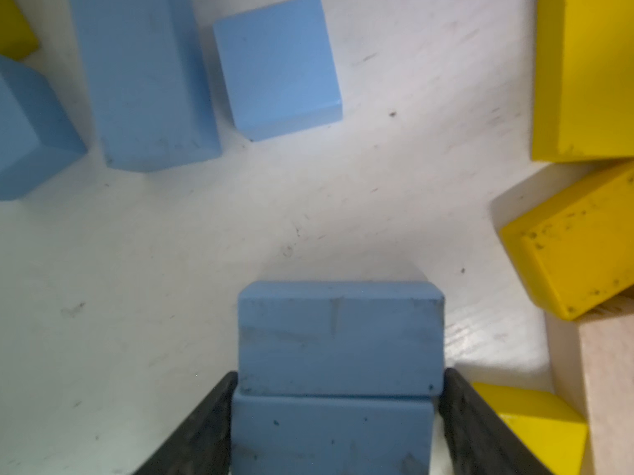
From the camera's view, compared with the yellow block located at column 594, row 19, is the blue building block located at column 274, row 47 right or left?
left
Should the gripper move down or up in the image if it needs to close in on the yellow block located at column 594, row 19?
up
